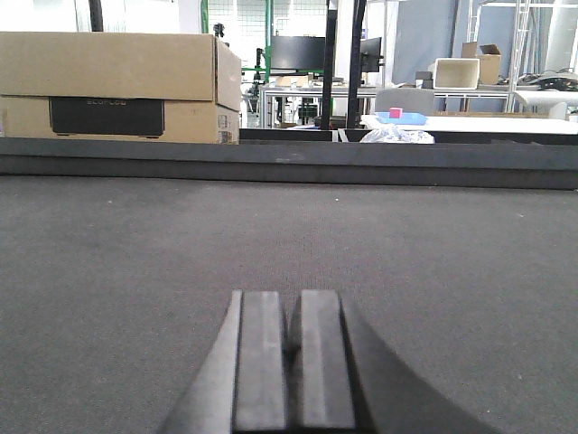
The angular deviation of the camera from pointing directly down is 70 deg.
